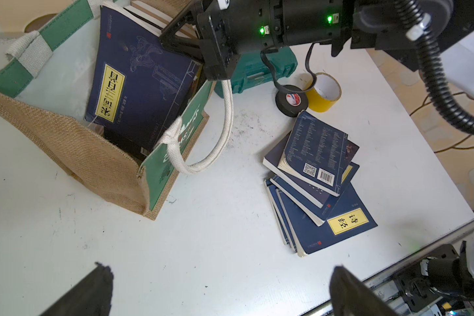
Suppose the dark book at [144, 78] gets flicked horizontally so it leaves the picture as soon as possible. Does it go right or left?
left
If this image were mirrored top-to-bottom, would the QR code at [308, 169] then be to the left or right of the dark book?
right
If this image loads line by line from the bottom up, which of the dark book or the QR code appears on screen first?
the QR code
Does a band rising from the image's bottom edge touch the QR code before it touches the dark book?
yes
